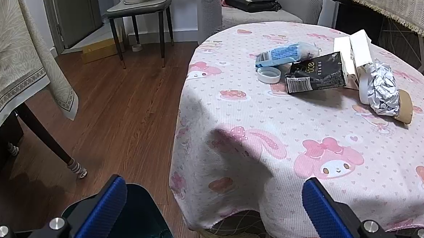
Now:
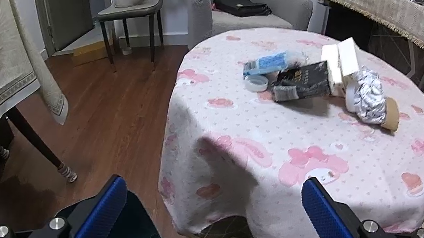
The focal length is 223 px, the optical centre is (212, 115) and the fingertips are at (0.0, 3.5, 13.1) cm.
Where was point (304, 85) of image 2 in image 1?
[317, 76]
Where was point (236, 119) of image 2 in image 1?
[249, 111]
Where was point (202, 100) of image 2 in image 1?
[215, 92]
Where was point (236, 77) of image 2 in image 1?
[248, 69]
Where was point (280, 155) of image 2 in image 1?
[294, 147]
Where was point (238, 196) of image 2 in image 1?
[251, 190]
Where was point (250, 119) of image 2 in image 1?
[263, 110]
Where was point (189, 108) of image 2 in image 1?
[202, 100]
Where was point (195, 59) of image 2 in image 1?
[206, 52]
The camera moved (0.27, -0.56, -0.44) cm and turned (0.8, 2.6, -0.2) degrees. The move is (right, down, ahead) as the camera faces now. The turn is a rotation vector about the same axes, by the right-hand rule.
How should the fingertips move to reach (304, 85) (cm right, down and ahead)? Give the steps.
Same point in image 1: (317, 76)
Lens distortion: too large to triangulate
Depth by eye ≈ 23.1 cm
Right of the camera ≈ 10.2 cm
Down from the camera ≈ -3.4 cm
Offset = (right, down, depth) - fingertips = (10.2, -3.4, 23.1) - (0.0, 3.5, 13.1) = (10.2, -6.9, 10.0) cm
Between the fingers? no
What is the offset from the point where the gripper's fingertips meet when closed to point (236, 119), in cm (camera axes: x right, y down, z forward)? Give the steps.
Same point in image 1: (249, 111)
Lens distortion: small
Without the rotation = (249, 111) rotated by (-0.8, -2.6, 0.2) degrees = (239, 114)
Disparity in y = 114 - 119 = -5 px, too small to triangulate
Depth by eye ≈ 23.4 cm
Right of the camera = (x - centre x) × depth / focal length = (236 - 212) × 23.4 / 223 = 2.5 cm
Down from the camera = (y - centre y) × depth / focal length = (119 - 115) × 23.4 / 223 = 0.4 cm
Offset = (right, down, depth) - fingertips = (2.5, 0.4, 23.4) - (0.0, 3.5, 13.1) = (2.5, -3.1, 10.3) cm
Between the fingers? no
